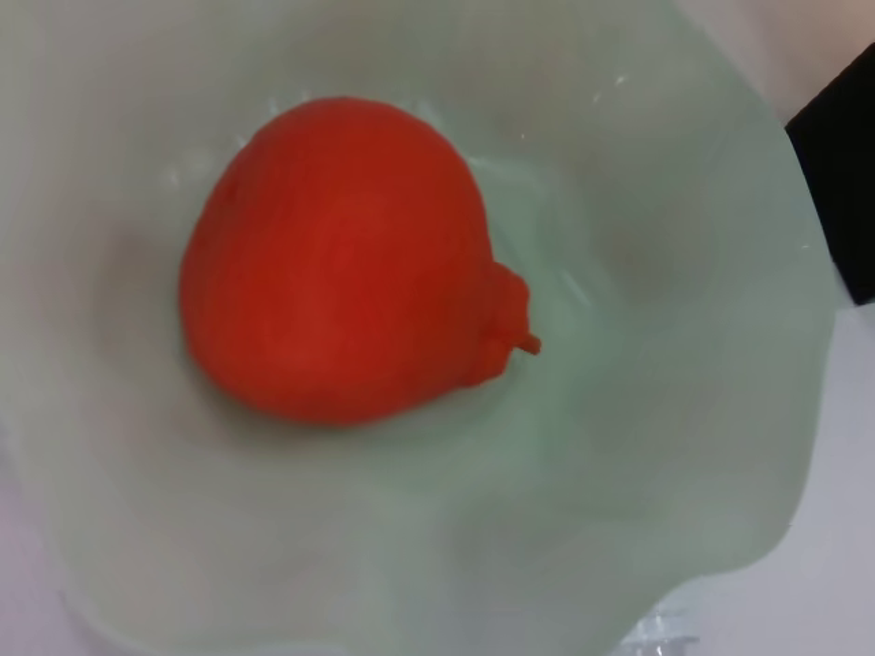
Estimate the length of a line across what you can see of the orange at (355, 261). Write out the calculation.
True size ≈ 8.0 cm
Edges: (185, 344), (482, 200)
Apparent size = √((482 - 185)² + (344 - 200)²) = 330 px
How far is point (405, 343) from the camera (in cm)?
18.6
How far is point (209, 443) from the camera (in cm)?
21.8
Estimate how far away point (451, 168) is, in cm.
20.0
